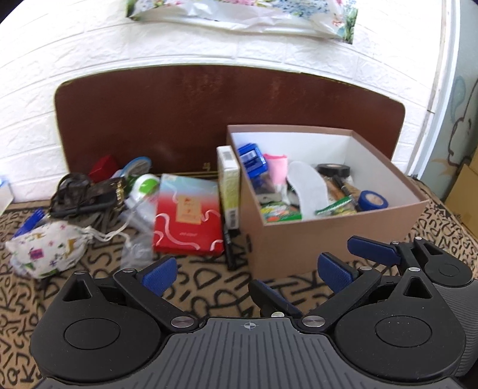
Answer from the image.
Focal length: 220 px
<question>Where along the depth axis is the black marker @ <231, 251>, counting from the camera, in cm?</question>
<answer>31.6 cm.</answer>
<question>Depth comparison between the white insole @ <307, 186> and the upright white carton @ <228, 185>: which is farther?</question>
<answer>The white insole.</answer>
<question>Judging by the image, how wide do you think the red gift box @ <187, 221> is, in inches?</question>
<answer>3.9 in.</answer>
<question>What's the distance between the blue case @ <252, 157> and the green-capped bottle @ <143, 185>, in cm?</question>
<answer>20.1 cm.</answer>
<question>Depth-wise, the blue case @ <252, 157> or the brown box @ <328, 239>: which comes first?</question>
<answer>The brown box.</answer>
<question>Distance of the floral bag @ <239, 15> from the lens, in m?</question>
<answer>0.287 m.</answer>
